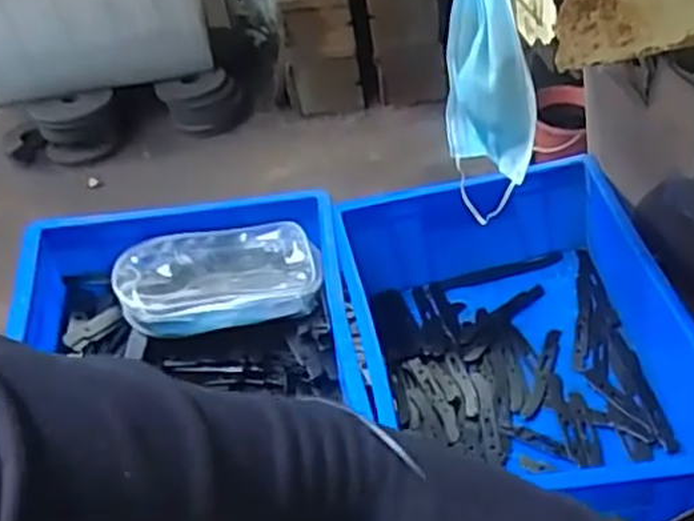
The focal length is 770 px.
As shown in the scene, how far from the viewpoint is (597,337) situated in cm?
81.6

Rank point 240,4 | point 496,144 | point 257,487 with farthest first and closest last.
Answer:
point 240,4
point 496,144
point 257,487

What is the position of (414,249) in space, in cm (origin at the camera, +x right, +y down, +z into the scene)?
(8.2, -1.2, 90.5)

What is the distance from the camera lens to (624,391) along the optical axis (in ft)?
2.490

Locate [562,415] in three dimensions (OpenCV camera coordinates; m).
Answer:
(0.219, 0.157, 0.753)

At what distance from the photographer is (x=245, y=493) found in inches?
10.72

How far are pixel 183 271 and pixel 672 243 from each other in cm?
51.0

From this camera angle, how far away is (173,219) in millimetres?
869

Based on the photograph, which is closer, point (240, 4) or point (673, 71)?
point (673, 71)

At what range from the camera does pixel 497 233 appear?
898mm

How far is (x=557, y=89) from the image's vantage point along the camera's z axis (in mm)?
2035

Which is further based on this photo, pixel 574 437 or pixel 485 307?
pixel 485 307

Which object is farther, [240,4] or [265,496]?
[240,4]

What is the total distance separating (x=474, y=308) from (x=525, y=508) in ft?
1.852

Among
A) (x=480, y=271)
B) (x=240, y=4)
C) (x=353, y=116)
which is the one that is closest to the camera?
(x=480, y=271)

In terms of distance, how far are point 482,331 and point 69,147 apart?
1757 millimetres

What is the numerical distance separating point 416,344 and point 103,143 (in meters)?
1.702

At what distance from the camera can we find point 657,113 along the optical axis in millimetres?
670

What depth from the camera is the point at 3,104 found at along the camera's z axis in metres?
2.346

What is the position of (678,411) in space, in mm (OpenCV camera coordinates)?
(333, 152, 725)

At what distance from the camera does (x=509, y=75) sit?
1.841 ft

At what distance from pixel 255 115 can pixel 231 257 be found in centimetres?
146.5

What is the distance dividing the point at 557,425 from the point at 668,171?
0.274m
